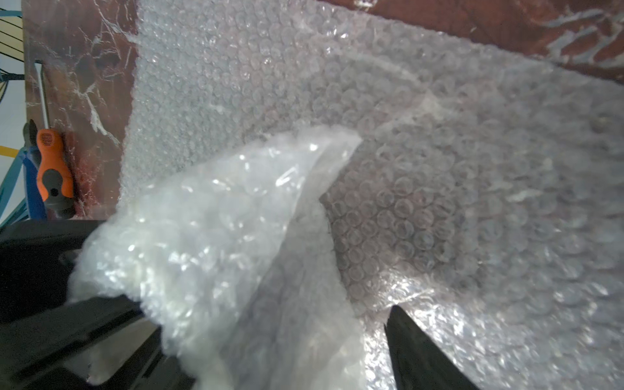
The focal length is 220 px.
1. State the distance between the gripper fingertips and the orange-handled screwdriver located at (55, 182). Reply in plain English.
Right now, the orange-handled screwdriver located at (55, 182) is 37.8 centimetres from the gripper tips.
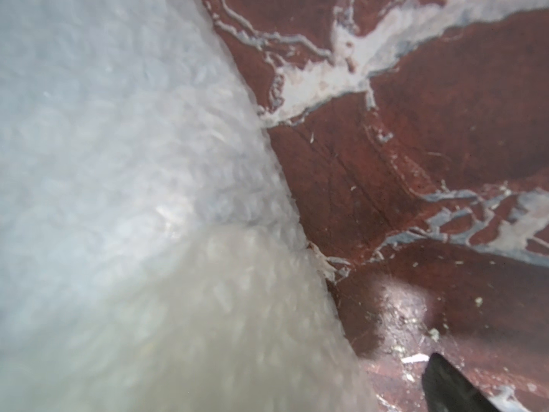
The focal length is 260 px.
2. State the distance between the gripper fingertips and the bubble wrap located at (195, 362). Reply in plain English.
Right now, the bubble wrap located at (195, 362) is 4.5 centimetres from the gripper tips.
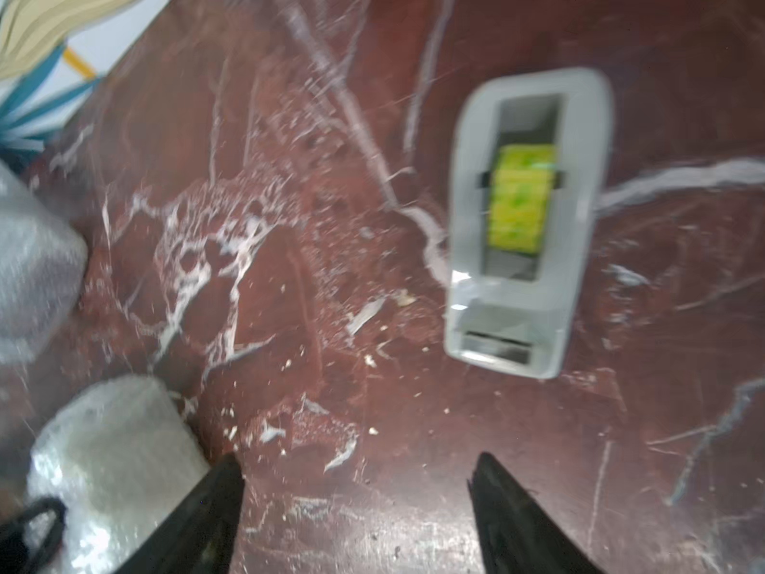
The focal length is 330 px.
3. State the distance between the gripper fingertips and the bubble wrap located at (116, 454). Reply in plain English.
Right now, the bubble wrap located at (116, 454) is 21.2 centimetres from the gripper tips.
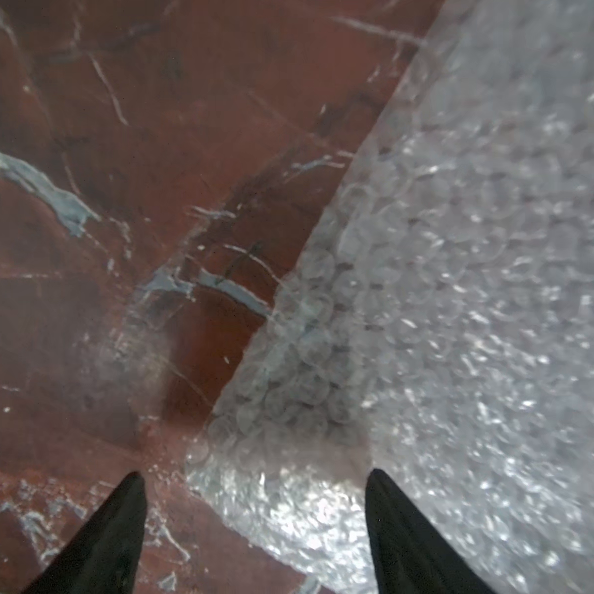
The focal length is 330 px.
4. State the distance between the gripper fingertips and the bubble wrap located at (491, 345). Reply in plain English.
Right now, the bubble wrap located at (491, 345) is 7.9 centimetres from the gripper tips.
